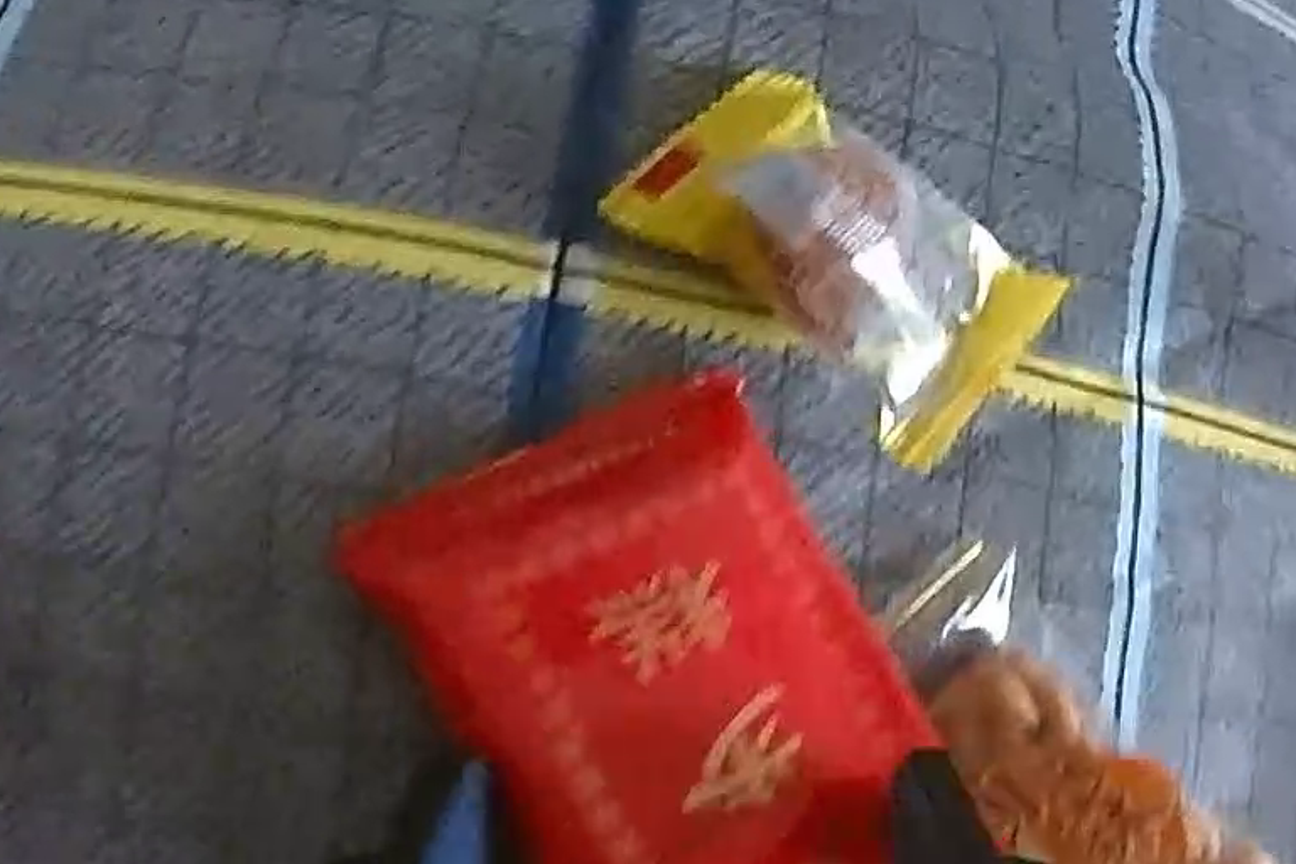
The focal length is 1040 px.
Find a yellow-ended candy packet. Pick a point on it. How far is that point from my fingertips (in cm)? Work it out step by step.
Where the fingertips would meet: pixel (684, 762), depth ≈ 13.1 cm
Yellow-ended candy packet: pixel (812, 215), depth ≈ 13.7 cm
Forward = object depth - fingertip depth = 13.7 - 13.1 = 0.6 cm
Right of the fingertips ≈ 1.7 cm
Down from the fingertips ≈ -7.2 cm
Total distance = √(forward² + right² + down²) = √(0.6² + 1.7² + (-7.2)²) = 7.4 cm
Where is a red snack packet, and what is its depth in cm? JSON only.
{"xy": [625, 611], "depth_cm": 12.7}
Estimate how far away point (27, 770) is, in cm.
12.1
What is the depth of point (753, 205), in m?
0.137
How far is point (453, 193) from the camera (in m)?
0.146
